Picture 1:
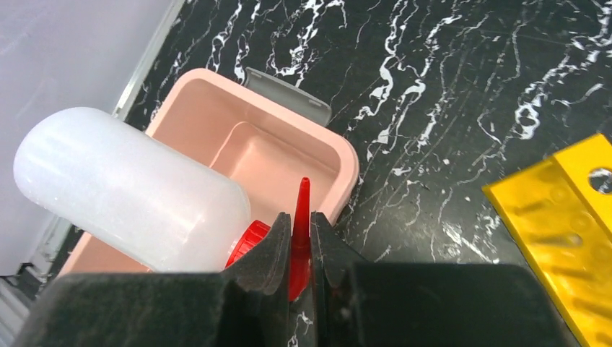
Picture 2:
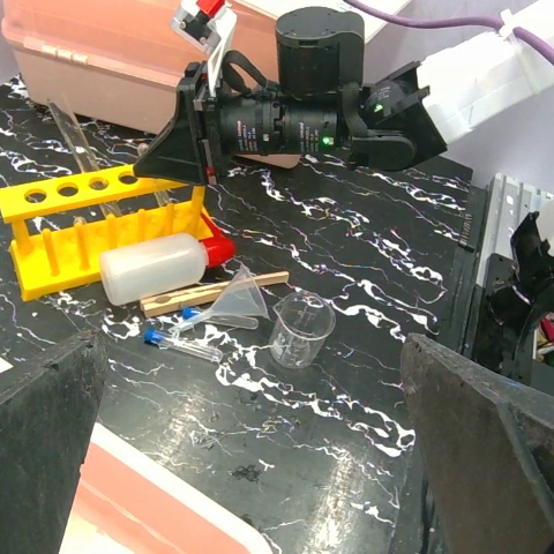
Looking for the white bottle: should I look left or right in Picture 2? left
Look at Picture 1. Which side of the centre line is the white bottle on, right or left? left
